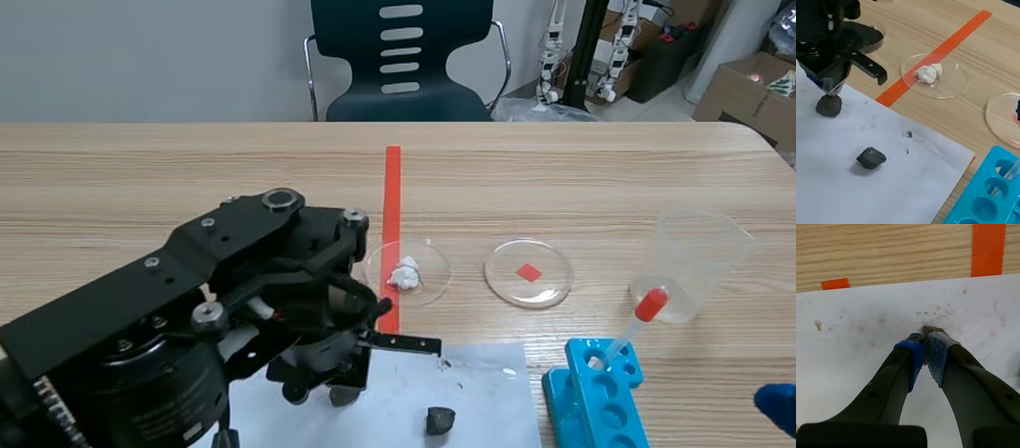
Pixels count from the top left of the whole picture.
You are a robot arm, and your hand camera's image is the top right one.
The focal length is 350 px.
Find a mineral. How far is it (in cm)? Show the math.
Pixel: (829, 106)
Endpoints: (815, 106), (840, 106)
Size in the image = 840 − 815 = 25 px
Real size ≈ 2.7 cm
Distance from the camera = focal length × real size / size in the image = 350 × 2.7 / 25 = 37.8 cm
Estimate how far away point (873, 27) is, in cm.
54.0
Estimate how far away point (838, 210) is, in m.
0.311
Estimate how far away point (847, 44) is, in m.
0.304
